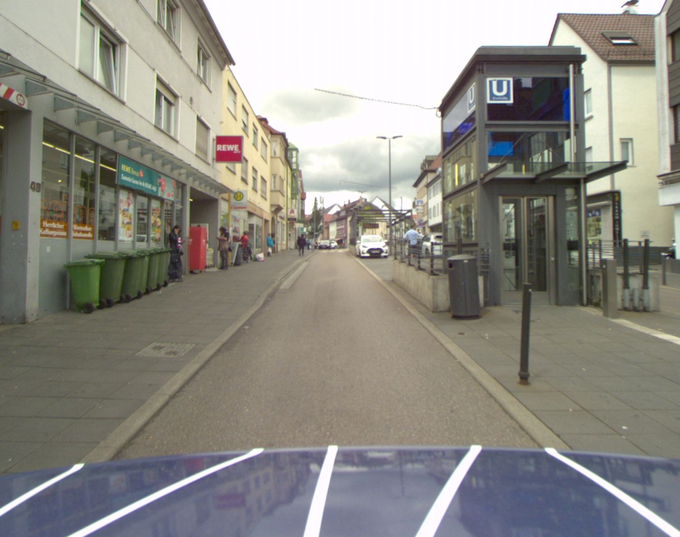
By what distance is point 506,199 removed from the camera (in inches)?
312

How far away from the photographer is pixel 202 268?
571 inches

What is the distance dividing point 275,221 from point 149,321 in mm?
29265

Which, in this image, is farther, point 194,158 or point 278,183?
point 278,183

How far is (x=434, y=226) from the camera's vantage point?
56276 millimetres

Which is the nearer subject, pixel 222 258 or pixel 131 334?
pixel 131 334

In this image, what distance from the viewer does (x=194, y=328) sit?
7.42 meters

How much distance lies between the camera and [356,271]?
1818cm

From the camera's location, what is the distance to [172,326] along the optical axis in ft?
24.4

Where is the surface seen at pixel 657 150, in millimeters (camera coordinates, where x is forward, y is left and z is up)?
(18899, -14237, 5333)

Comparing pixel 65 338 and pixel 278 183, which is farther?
pixel 278 183

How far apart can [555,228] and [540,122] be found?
225cm

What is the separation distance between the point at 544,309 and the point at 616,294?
1.43 m

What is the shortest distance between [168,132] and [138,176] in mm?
3521

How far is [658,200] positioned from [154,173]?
2082 centimetres

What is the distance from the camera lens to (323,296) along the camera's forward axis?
37.1 ft

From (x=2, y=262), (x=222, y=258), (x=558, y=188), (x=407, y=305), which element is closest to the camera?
(x=2, y=262)

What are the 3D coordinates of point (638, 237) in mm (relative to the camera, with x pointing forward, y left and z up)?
(19060, -13284, 1455)

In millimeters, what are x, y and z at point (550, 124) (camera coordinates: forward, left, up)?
(8529, -4289, 2955)

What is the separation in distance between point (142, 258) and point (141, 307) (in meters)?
1.15

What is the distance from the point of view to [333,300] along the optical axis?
10572mm

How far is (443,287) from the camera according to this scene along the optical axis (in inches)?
303

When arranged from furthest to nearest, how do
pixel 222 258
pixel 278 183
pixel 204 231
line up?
1. pixel 278 183
2. pixel 222 258
3. pixel 204 231
